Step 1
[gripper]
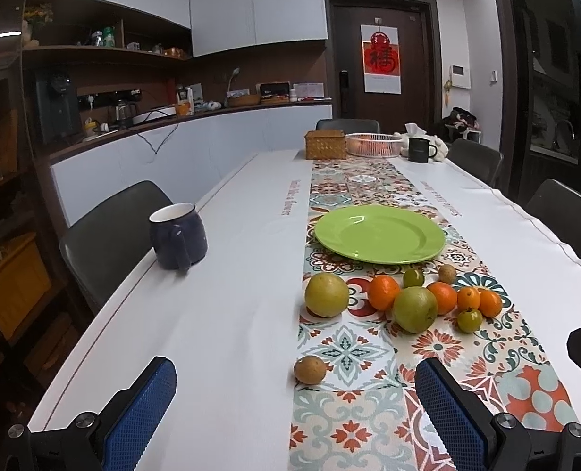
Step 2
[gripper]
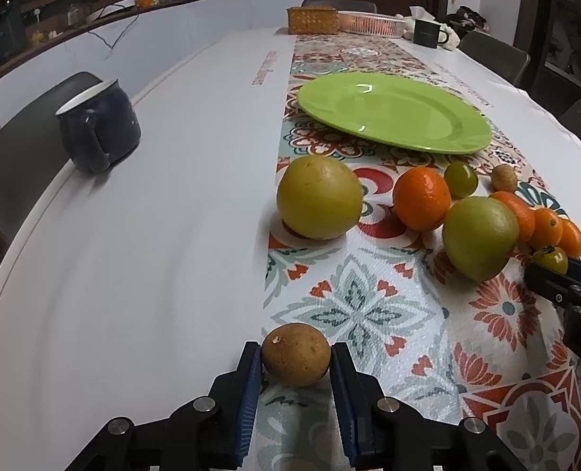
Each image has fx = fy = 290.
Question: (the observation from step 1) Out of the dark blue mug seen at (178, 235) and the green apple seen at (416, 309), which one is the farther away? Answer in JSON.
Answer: {"value": "dark blue mug"}

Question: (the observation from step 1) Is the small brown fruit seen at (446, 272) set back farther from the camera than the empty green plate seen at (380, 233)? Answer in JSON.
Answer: {"value": false}

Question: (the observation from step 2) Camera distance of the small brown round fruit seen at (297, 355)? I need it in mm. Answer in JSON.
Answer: {"value_mm": 94}

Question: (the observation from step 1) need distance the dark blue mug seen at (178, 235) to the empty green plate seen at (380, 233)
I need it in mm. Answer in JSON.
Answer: {"value_mm": 327}

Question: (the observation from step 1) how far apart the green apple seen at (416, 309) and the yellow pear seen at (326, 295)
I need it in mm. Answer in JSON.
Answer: {"value_mm": 93}

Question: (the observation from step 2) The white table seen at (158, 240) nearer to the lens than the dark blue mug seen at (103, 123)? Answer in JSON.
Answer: {"value": true}

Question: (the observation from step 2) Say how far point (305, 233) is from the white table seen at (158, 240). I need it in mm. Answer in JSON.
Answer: {"value_mm": 104}

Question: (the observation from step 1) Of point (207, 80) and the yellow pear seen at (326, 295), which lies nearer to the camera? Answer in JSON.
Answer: {"value": "yellow pear seen at (326, 295)"}

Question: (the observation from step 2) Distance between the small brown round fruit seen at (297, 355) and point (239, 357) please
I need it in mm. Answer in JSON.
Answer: {"value_mm": 49}

